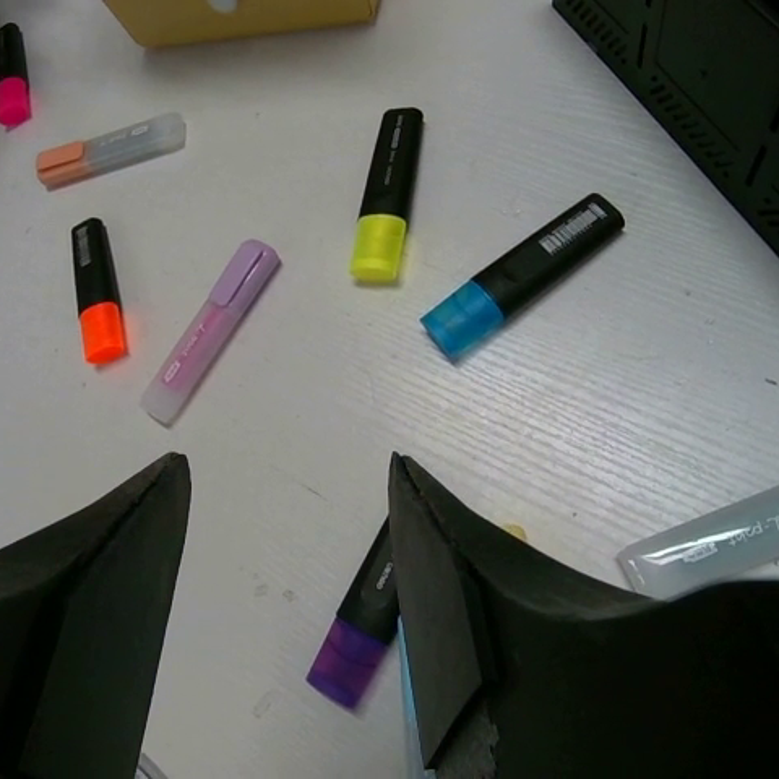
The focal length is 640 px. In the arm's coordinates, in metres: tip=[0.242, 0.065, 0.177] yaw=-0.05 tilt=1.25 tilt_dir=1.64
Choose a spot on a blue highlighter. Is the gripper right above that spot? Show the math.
Blue highlighter: at (554, 252)
Going straight down, the gripper lands at: (425, 549)
Offset right in the picture ≈ 0.072 m
Offset up in the picture ≈ 0.135 m
Picture right, in the arm's axes = (cos(yaw), sin(yaw)) = (cos(-0.05), sin(-0.05)) = (0.999, -0.050)
Picture up, in the arm's axes = (-sin(yaw), cos(yaw)) = (0.050, 0.999)
Move = offset right × picture right + offset up × picture up = 0.072 × (0.999, -0.050) + 0.135 × (0.050, 0.999) = (0.079, 0.131) m
Goal = tip + move = (0.242, 0.065) + (0.079, 0.131) = (0.321, 0.196) m
Length of the move = √(0.079² + 0.131²) = 0.153 m
Lined up (within 0.02 m)? 0.153 ≥ 0.02, so no
